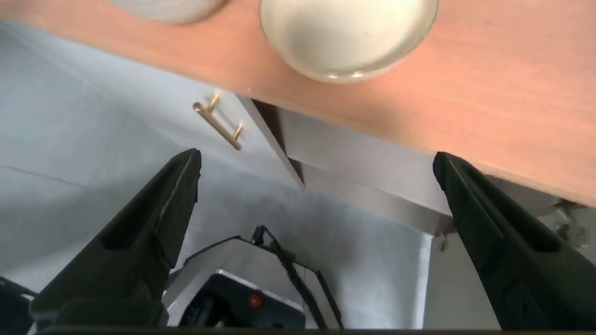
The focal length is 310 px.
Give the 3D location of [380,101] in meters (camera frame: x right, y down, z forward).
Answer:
(0.067, -0.052, 0.246)

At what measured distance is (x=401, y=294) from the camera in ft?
2.951

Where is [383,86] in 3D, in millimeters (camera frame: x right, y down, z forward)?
(70, -66, 252)

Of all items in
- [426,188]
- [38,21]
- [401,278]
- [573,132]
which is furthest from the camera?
[401,278]

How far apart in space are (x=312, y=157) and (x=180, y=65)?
36.8 cm

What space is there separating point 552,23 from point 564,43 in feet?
0.070

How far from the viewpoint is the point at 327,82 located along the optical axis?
10.16 inches

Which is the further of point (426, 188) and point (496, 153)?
point (426, 188)

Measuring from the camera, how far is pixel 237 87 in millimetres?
272

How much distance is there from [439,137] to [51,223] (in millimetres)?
786

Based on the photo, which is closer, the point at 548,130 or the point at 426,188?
the point at 548,130

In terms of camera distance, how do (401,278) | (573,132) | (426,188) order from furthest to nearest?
1. (401,278)
2. (426,188)
3. (573,132)

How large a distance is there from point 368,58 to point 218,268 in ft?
2.212

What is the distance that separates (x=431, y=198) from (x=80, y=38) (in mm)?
568

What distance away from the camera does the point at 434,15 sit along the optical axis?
24.1 centimetres

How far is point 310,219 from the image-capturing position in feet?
3.242

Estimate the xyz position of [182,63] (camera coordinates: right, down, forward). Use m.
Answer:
(-0.110, -0.096, 0.287)

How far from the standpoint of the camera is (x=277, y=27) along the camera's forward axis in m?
0.276

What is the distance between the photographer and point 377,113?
0.243 m

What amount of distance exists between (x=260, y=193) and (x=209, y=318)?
1.368 ft

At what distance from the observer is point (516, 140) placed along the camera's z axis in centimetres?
22.3

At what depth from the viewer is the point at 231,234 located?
1019mm
